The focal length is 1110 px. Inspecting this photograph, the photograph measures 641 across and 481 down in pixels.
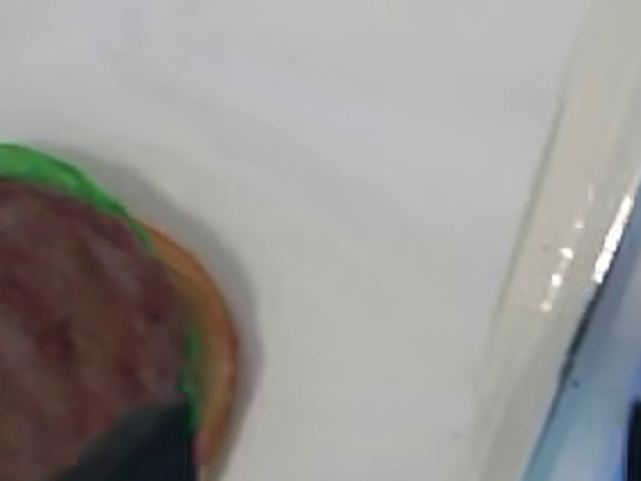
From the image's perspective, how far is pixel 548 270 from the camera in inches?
11.37

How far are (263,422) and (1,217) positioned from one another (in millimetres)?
89

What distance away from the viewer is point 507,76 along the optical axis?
28.8 centimetres

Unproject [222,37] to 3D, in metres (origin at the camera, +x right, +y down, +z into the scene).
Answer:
(-0.026, -0.055, 0.306)

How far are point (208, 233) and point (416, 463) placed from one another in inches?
3.33

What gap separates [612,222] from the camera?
285 millimetres

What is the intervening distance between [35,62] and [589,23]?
0.15m

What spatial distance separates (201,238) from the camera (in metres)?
0.31

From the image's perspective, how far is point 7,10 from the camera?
31.8 centimetres

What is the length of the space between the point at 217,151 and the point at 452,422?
98 mm

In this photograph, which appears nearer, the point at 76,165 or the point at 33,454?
the point at 33,454

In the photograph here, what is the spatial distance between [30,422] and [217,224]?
0.07 metres

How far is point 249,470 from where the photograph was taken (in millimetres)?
310

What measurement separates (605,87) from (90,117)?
0.461 feet

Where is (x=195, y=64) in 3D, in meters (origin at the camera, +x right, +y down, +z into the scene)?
(-0.034, -0.048, 0.308)

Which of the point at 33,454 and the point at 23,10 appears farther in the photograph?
the point at 23,10

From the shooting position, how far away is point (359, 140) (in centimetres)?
29.8

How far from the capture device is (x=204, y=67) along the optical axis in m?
0.31

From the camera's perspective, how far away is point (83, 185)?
29.4 cm

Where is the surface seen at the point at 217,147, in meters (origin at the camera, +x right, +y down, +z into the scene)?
(-0.028, -0.026, 0.307)
